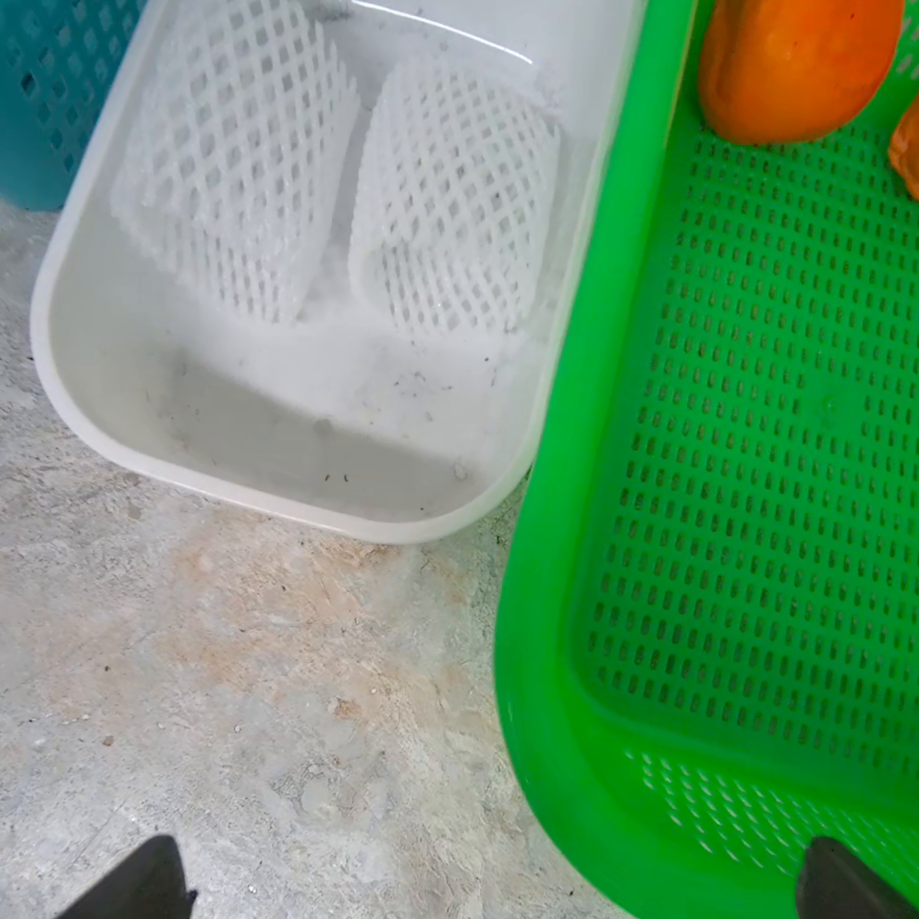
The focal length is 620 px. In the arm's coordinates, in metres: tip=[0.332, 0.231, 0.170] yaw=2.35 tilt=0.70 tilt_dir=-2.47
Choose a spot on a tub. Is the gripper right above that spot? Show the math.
Tub: pixel (247, 431)
Going straight down, the gripper lands at: (447, 743)
Offset right in the image ≈ -0.086 m
Offset up in the image ≈ 0.115 m
Image right, in the arm's axes = (cos(yaw), sin(yaw)) = (cos(2.35), sin(2.35)) = (-0.703, 0.711)
Image up, in the arm's axes = (-sin(yaw), cos(yaw)) = (-0.711, -0.703)
Move = offset right × image right + offset up × image up = -0.086 × (-0.703, 0.711) + 0.115 × (-0.711, -0.703) = (-0.021, -0.142) m
Target = tip + move = (0.332, 0.231) + (-0.021, -0.142) = (0.311, 0.089) m
Distance to move = √((-0.021)² + (-0.142)²) = 0.144 m
Lined up (within 0.02 m)? 0.144 ≥ 0.02, so no
